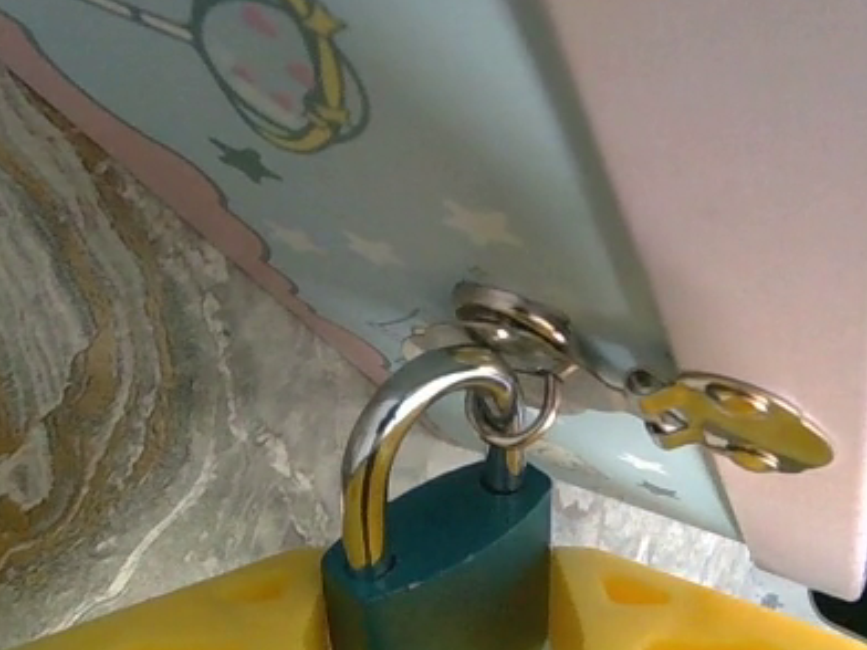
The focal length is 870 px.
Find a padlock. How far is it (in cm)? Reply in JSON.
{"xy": [436, 571], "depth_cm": 8.1}
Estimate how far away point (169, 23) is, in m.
0.063
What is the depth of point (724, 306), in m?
0.064
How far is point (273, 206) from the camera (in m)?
0.087
